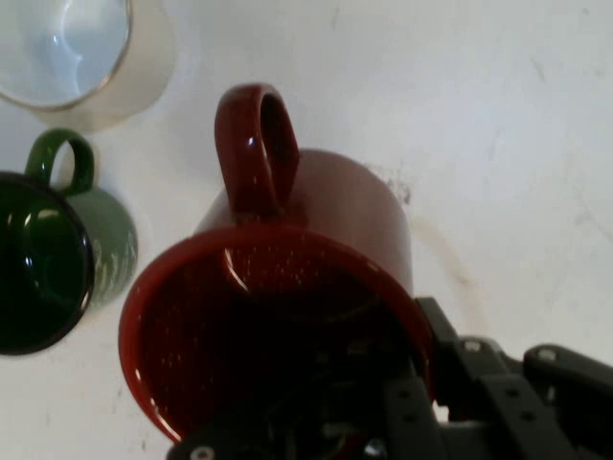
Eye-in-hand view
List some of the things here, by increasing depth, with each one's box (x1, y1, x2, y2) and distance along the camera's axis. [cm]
1. white mug: [0, 0, 174, 119], 35.4 cm
2. green mug: [0, 128, 138, 355], 35.7 cm

